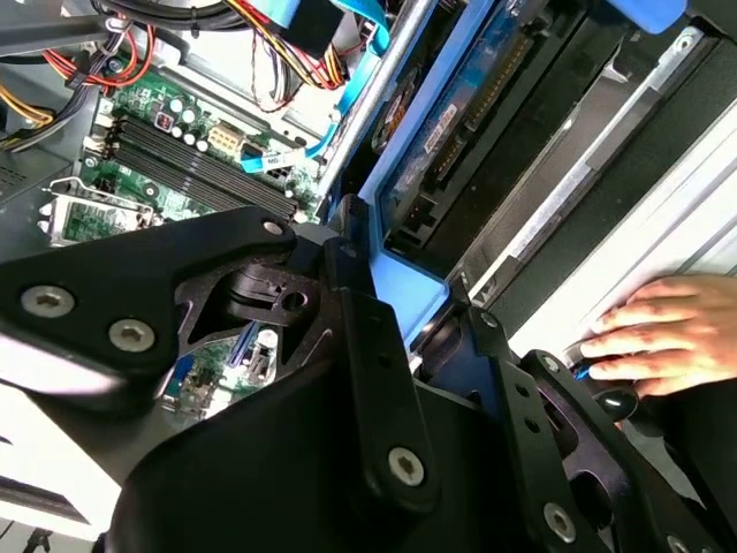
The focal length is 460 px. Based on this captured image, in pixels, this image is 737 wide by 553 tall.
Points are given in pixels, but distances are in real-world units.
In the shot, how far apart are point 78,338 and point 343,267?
0.201 feet

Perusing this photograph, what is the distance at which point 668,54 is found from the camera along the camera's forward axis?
0.15m

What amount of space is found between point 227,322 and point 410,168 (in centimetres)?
7.5

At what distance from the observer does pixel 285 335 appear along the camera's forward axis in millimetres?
111

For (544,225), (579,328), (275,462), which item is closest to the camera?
(275,462)

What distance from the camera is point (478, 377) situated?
0.10 metres

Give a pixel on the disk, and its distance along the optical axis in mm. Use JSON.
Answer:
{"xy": [484, 128], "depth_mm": 125}

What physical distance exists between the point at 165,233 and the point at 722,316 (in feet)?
1.40

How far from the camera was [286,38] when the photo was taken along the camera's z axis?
0.368 feet

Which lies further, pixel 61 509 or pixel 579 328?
pixel 579 328

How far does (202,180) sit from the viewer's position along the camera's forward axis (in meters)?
0.33

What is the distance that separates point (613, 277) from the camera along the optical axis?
1.291 feet

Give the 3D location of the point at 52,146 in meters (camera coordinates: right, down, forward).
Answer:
(-0.229, -0.093, 0.327)

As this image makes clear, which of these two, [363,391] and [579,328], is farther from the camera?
[579,328]

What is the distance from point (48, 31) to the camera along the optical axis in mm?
217

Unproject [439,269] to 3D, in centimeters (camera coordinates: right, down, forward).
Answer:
(2.2, -0.2, 14.1)

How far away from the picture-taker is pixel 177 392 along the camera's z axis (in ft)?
1.31

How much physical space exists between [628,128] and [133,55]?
0.27 meters
